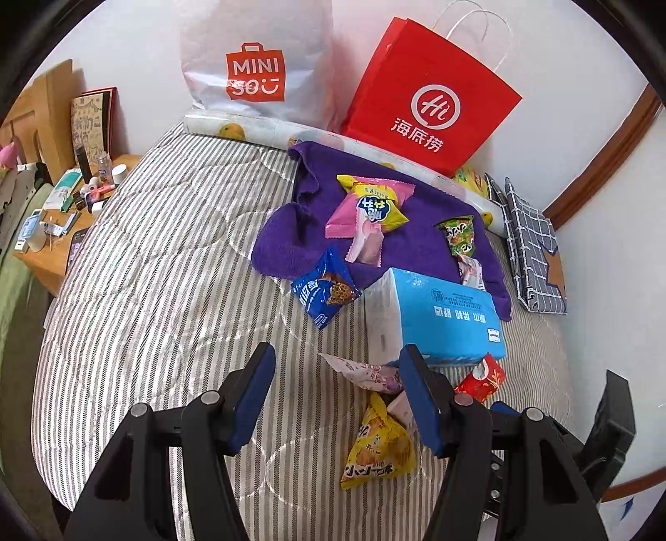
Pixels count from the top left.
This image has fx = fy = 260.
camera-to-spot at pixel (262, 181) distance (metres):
0.311
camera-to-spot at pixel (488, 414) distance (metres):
0.064
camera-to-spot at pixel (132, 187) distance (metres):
0.231
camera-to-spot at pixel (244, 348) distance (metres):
0.207
